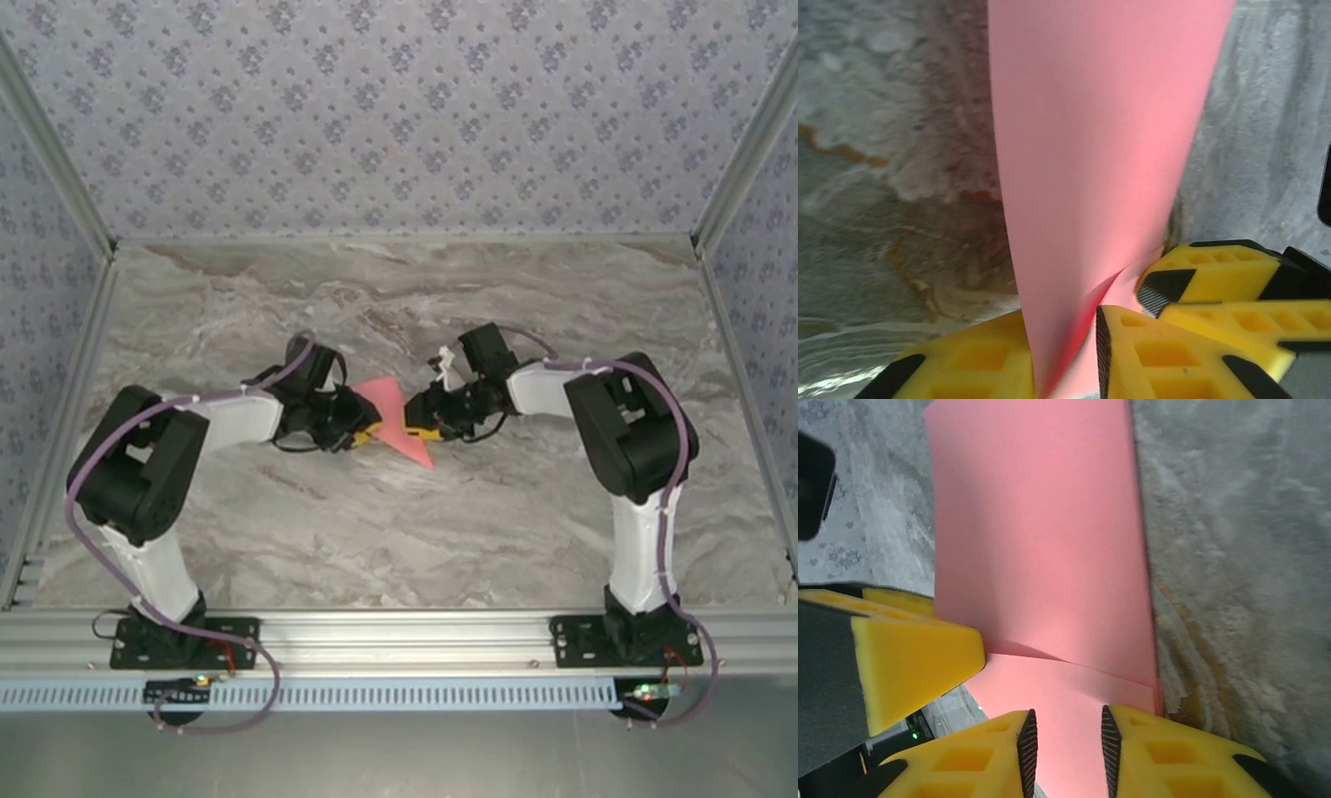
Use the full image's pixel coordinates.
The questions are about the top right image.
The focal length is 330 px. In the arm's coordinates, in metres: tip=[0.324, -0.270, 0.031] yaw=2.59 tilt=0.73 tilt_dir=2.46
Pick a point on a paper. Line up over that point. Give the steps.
Paper: pixel (1097, 150)
Going straight down, the gripper lands at: (1065, 315)
Gap right in the image ≈ 0.020 m
Gap up in the image ≈ 0.043 m
Image right, in the arm's axes = (cos(yaw), sin(yaw)) = (cos(2.59), sin(2.59)) = (-0.852, 0.524)
Image up, in the arm's axes = (-sin(yaw), cos(yaw)) = (-0.524, -0.852)
Move = gap right × image right + gap up × image up = 0.020 × (-0.852, 0.524) + 0.043 × (-0.524, -0.852) = (-0.040, -0.026) m
Goal = tip + move = (0.324, -0.270) + (-0.040, -0.026) = (0.284, -0.296) m
Distance to move = √((-0.040)² + (-0.026)²) = 0.048 m
Lined up already (within 0.02 m)? 0.048 ≥ 0.02, so no
